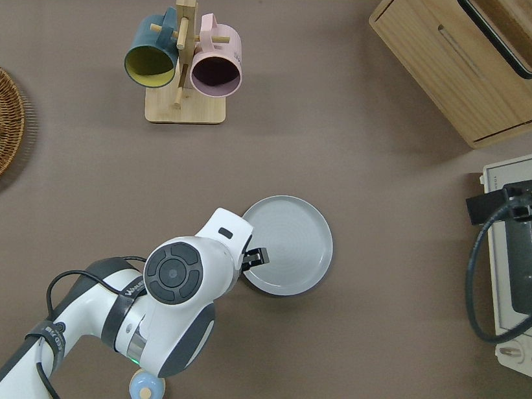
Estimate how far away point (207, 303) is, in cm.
55.2
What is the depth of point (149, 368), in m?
0.53
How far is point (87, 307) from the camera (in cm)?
54.8
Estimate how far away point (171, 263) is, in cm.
51.0
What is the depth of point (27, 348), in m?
0.48
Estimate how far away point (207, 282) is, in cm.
51.4
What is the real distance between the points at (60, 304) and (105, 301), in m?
0.05
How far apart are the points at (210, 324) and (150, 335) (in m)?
0.08
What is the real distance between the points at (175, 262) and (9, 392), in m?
0.20
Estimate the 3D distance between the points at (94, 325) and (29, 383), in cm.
12.5
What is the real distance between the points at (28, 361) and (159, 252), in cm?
17.3
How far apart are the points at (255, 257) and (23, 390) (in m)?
0.40
